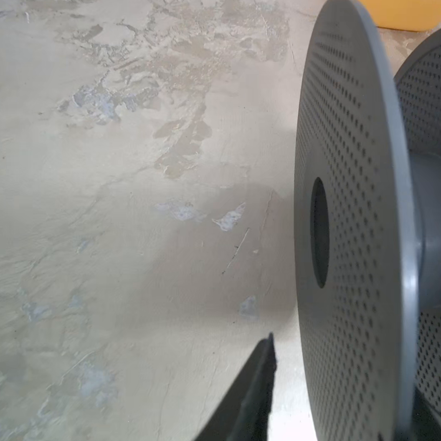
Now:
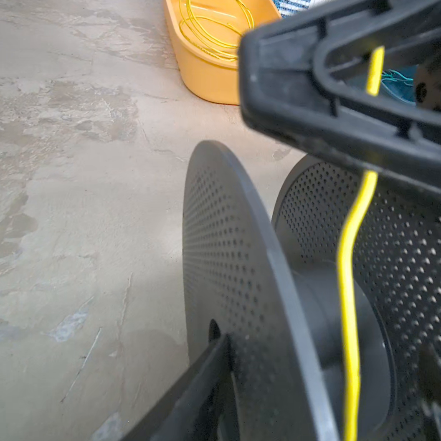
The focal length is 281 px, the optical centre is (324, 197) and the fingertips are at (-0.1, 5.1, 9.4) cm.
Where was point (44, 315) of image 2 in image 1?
[214, 207]
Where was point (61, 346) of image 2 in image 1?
[224, 234]
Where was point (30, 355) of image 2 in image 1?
[205, 234]
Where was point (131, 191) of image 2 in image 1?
[278, 113]
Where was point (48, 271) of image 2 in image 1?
[217, 173]
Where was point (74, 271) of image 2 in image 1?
[234, 177]
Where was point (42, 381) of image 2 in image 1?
[211, 255]
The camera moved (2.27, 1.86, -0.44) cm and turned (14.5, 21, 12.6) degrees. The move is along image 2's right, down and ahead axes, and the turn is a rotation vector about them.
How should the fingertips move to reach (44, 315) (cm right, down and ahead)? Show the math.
Same point in image 1: (214, 207)
Lens distortion: small
With the camera's turn undone = (214, 207) rotated by (-14.5, -21, -12.6) degrees = (71, 340)
Shift in x = 71 − 44 = 27 px
Pixels from centre = 71 − 324 = -253 px
Depth = (focal length × move right − pixels from centre × move ahead) / shift = (281 × 2.27 − (-253) × (-0.44)) / 27 = (637.87 − 111.32) / 27 = 526.55 / 27 = 19.5 cm
Right of the camera ≈ -19.4 cm
Down from the camera ≈ 7.7 cm
Offset = (right, down, depth) − fingertips = (-19.4, 7.7, 19.5) − (-0.1, 5.1, 9.4) = (-19.3, 2.6, 10.1) cm
Is that point where the fingertips would close? no
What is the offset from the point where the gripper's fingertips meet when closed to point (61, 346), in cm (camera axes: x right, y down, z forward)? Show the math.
Same point in image 1: (224, 234)
Lens distortion: small
With the camera's turn undone = (224, 234) rotated by (-14.5, -21, -12.6) degrees = (91, 374)
Shift in x = 91 − 61 = 30 px
Pixels from centre = 91 − 324 = -233 px
Depth = (focal length × move right − pixels from centre × move ahead) / shift = (281 × 2.27 − (-233) × (-0.44)) / 30 = (637.87 − 102.52) / 30 = 535.35 / 30 = 17.8 cm
Right of the camera ≈ -16.6 cm
Down from the camera ≈ 8.9 cm
Offset = (right, down, depth) − fingertips = (-16.6, 8.9, 17.8) − (-0.1, 5.1, 9.4) = (-16.5, 3.8, 8.4) cm
Is that point where the fingertips would close? no
